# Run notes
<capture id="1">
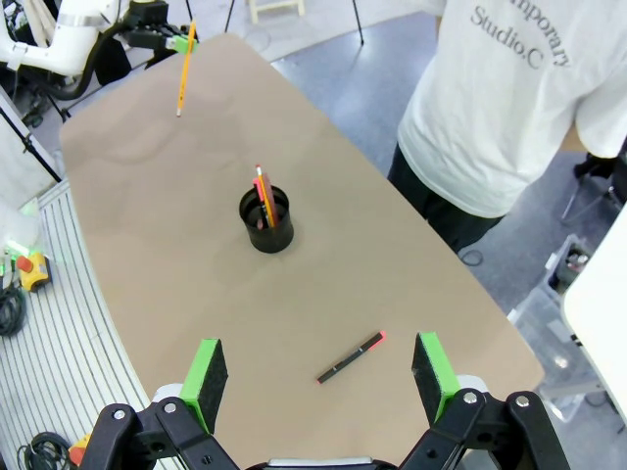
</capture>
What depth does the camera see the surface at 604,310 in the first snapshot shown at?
56.1 cm.
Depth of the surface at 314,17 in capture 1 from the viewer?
248.4 cm.
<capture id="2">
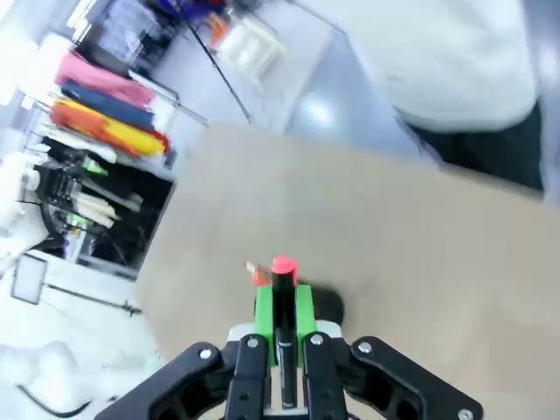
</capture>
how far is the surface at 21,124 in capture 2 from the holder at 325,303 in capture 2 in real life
532.8 cm.
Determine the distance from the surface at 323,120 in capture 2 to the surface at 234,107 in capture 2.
117.9 cm.
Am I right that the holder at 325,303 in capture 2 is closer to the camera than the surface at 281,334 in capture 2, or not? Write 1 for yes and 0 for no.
0
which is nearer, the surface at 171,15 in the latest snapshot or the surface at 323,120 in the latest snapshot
The surface at 323,120 in the latest snapshot.
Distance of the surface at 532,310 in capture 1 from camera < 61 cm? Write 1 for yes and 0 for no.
0
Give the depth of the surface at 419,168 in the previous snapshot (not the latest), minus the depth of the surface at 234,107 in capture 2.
-205.1 cm.
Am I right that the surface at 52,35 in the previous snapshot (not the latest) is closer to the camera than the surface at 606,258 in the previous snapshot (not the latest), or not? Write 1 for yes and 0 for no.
0
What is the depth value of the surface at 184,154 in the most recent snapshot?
332.0 cm.
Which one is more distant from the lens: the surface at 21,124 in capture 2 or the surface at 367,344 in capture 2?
The surface at 21,124 in capture 2.
